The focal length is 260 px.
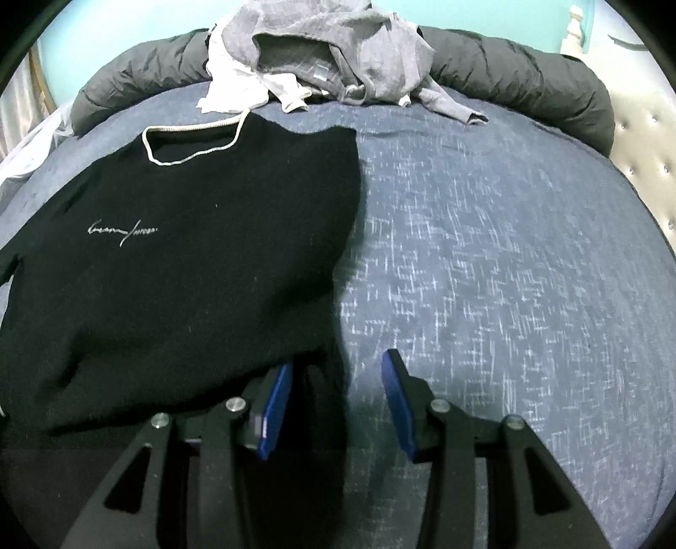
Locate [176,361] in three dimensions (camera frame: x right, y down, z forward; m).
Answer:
(-0.079, 0.035, 0.105)

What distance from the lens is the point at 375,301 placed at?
148 mm

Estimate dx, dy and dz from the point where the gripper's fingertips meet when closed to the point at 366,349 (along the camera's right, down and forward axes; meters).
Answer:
(0.014, -0.005, 0.005)

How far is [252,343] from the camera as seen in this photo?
11.4 cm

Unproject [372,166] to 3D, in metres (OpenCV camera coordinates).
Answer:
(0.032, -0.117, 0.224)

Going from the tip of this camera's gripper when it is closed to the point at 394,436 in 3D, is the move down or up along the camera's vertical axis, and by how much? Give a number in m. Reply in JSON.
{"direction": "down", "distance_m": 0.036}

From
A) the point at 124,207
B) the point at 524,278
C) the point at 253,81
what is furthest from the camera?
the point at 253,81

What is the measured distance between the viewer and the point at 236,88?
1.024ft

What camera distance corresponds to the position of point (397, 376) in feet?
0.311

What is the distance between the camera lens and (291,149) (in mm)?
203

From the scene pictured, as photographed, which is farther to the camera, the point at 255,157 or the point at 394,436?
the point at 255,157

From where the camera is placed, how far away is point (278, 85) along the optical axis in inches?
11.98

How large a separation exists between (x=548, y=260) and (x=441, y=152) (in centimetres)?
16.7

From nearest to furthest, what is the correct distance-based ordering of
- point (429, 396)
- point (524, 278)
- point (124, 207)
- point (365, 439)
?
point (429, 396) < point (365, 439) < point (524, 278) < point (124, 207)

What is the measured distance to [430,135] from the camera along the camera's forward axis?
275 millimetres

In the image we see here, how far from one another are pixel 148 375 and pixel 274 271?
0.088 meters

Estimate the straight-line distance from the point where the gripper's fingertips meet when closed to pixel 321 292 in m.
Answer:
0.039

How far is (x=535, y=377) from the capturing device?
119mm

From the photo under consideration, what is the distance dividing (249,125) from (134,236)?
16.0 centimetres

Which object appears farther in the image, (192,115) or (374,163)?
(192,115)

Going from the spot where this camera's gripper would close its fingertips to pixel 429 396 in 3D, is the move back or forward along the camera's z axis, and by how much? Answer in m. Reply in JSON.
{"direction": "back", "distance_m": 0.046}

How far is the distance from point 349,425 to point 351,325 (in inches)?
2.09

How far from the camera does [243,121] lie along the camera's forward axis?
0.217 m

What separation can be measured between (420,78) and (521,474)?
1.692 feet

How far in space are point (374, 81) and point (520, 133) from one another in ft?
0.963

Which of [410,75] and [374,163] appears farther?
[410,75]

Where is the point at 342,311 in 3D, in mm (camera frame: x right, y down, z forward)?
(2, 12, 145)
